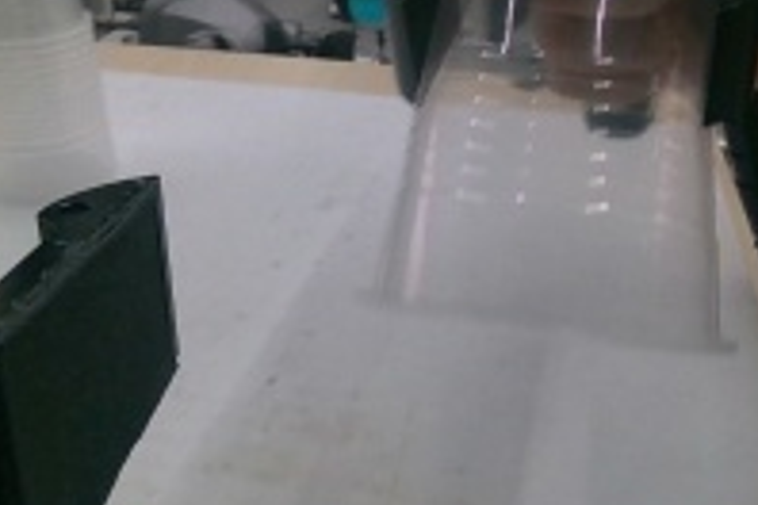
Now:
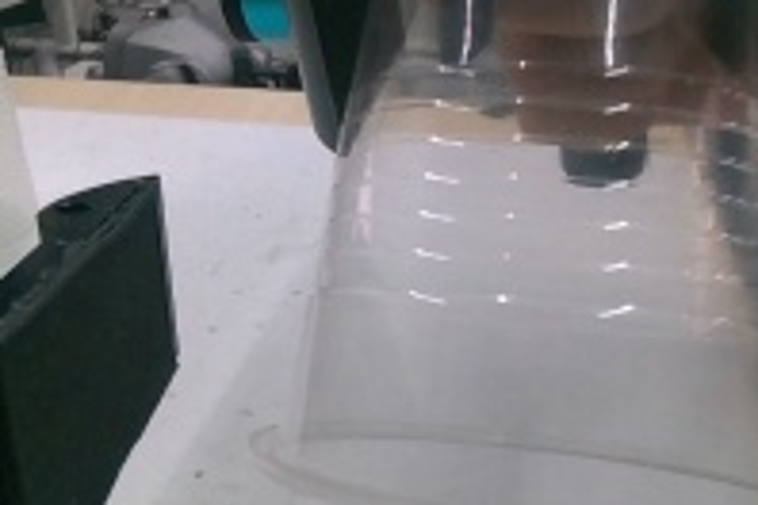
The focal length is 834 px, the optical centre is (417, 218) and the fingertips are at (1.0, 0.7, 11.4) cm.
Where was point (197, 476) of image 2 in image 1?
[269, 382]
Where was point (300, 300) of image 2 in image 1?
[353, 242]
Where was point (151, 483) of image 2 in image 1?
[226, 388]
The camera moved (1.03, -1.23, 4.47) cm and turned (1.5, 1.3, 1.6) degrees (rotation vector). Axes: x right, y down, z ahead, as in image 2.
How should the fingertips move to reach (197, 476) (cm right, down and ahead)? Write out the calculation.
In image 1: (269, 382)
Lens distortion: small
Without the rotation = (269, 382) rotated by (-1.5, -1.3, -1.6) degrees = (254, 410)
Disparity in y = 410 − 476 = -66 px
Pixels from centre = 410 − 218 = 192 px
Depth = (focal length × move down − pixels from centre × move ahead) / disparity = (834 × (-1.23) − 192 × 4.47) / (-66) = (-1025.82 − 858.24) / (-66) = -1884.06 / (-66) = 28.5 cm
Right of the camera = (x − centre x) × depth / focal length = (197 − 417) × 28.5 / 834 = -7.5 cm
Down from the camera = (y − centre y) × depth / focal length = (476 − 218) × 28.5 / 834 = 8.8 cm
Offset = (right, down, depth) − fingertips = (-7.5, 8.8, 28.5) − (1.0, 0.7, 11.4) = (-8.5, 8.1, 17.1) cm
Would closing now pinch that exact spot? no
